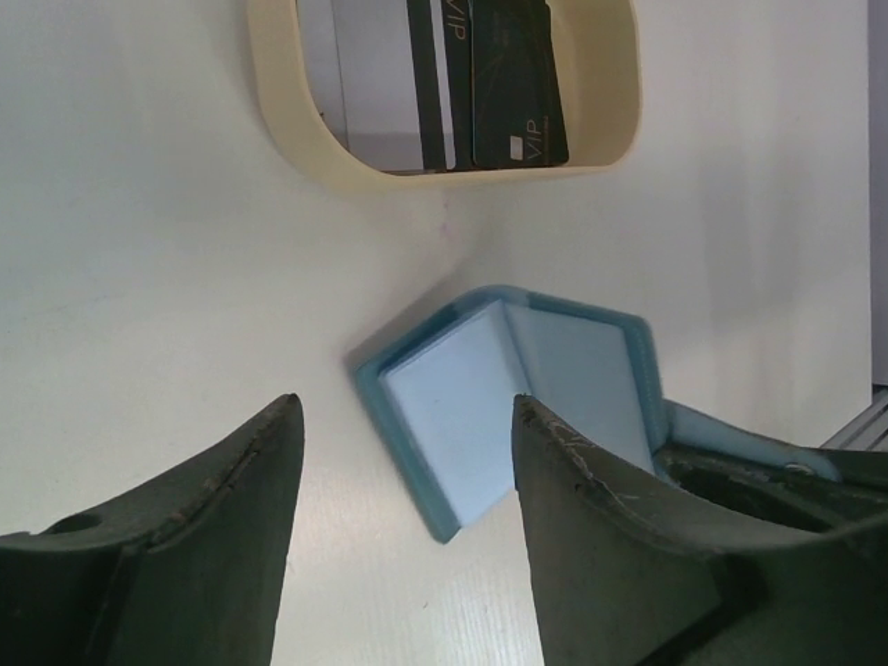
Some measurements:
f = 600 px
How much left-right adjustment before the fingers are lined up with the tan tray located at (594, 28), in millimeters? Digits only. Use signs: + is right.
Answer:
93
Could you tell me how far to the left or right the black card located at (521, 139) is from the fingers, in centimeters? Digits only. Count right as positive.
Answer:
5.6
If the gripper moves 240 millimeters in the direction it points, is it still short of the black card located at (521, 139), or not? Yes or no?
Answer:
No.
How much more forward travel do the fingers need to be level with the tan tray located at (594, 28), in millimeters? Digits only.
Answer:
224
